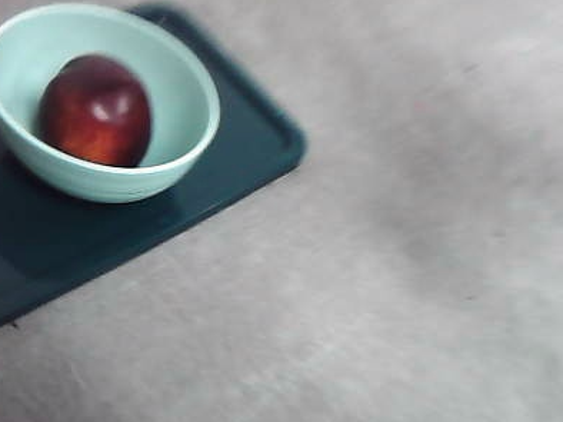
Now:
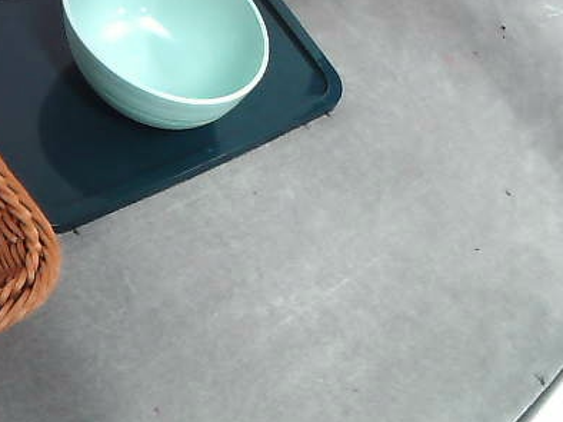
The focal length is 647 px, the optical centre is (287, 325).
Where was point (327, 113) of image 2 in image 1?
[292, 170]
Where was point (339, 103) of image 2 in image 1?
[304, 159]
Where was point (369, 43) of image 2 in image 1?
[332, 95]
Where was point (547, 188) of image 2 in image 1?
[540, 225]
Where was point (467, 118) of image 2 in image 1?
[445, 161]
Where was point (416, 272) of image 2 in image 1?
[406, 330]
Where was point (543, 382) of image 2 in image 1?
out of view
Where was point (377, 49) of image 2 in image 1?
[342, 100]
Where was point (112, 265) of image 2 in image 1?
[57, 359]
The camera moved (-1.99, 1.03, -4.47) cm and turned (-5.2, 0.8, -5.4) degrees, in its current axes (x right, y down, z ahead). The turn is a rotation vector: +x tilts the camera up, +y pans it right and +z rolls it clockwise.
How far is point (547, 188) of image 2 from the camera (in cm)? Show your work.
Match in image 1: (540, 225)
Lens distortion: small
With the camera's turn undone = (540, 225) rotated by (5.2, -0.8, 5.4) degrees = (545, 189)
Shift in x = 545 − 547 = -2 px, too small to triangulate
Estimated depth ≈ 55.9 cm
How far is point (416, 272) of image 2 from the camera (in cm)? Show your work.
Match in image 1: (406, 330)
Lens distortion: small
With the camera's turn undone = (406, 330) rotated by (5.2, -0.8, 5.4) degrees = (399, 282)
Shift in x = 399 − 416 = -17 px
Pixels from centre = 399 − 287 = 112 px
Depth = (focal length × move right − pixels from centre × move ahead) / shift = (647 × (-1.99) − 112 × (-4.47)) / (-17) = (-1287.53 − (-500.64)) / (-17) = -786.89 / (-17) = 46.3 cm
